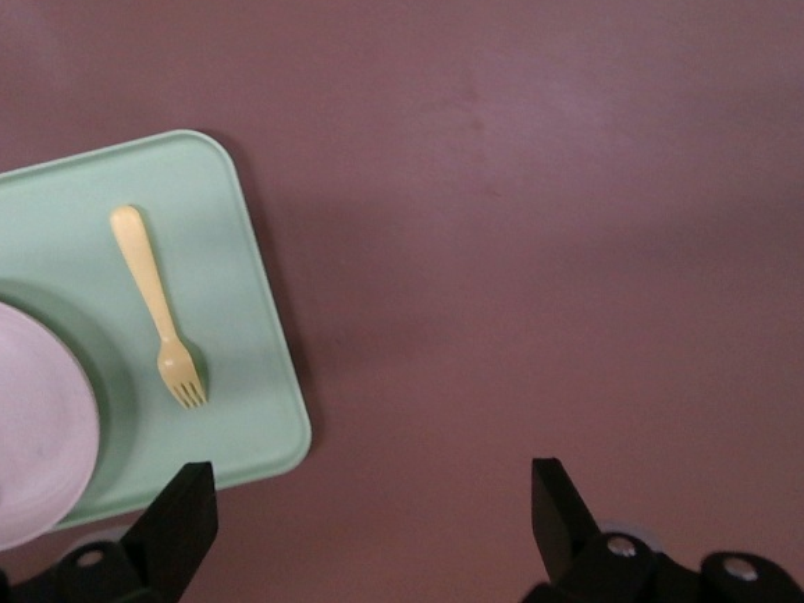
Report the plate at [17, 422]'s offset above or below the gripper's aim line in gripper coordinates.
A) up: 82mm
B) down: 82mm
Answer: B)
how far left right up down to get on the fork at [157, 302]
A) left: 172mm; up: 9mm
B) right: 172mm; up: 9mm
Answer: A)
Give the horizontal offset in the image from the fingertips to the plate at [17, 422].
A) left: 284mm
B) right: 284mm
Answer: A)
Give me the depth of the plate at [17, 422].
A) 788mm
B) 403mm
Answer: B)
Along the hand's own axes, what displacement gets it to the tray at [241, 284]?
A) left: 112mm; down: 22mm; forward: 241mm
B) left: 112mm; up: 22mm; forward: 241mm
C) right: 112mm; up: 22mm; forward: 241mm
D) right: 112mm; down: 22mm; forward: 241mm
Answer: B)
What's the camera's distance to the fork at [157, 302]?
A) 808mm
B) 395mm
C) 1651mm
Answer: B)
